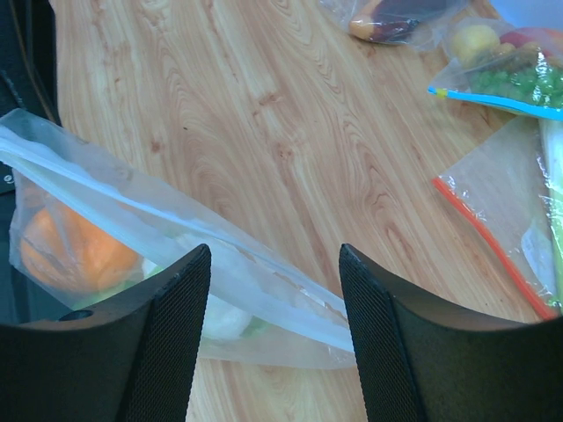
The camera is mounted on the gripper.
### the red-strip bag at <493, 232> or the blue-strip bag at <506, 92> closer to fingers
the red-strip bag

